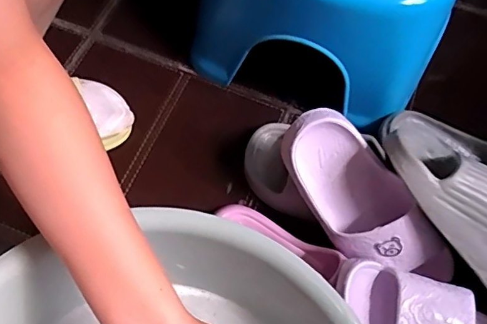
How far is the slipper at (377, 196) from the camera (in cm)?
50.1
